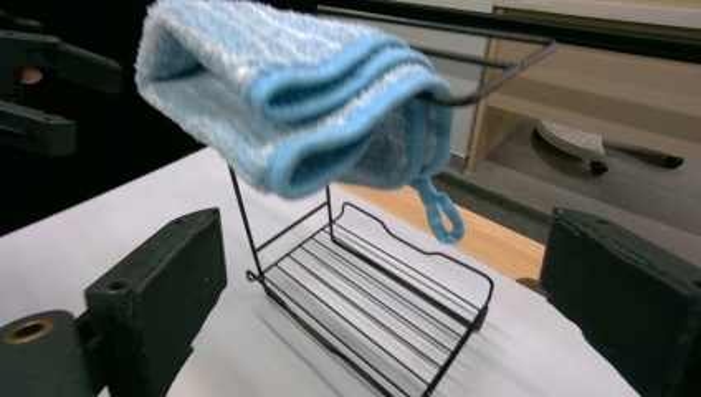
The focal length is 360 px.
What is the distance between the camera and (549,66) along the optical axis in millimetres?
1205

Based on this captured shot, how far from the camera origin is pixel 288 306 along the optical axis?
376 millimetres

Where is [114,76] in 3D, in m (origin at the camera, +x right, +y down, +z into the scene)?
(-0.182, -0.095, 0.276)

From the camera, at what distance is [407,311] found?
0.370 m

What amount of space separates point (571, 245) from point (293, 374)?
30.2cm

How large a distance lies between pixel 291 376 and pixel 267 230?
19.9cm

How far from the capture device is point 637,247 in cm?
7.1

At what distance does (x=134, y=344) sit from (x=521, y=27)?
105.6 cm

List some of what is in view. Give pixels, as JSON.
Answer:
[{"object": "towel", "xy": [288, 100]}]

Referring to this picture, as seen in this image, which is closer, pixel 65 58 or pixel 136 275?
pixel 136 275

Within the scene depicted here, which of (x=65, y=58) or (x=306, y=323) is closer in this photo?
(x=65, y=58)

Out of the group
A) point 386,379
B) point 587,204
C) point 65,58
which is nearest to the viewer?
point 65,58

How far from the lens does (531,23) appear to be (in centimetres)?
87.0

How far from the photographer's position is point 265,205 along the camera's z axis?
51.1cm

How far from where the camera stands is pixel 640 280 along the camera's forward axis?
65mm

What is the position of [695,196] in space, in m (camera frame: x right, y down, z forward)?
(1.376, -0.013, 1.417)

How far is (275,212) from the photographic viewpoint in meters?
0.500

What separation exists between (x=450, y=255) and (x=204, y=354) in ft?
0.936
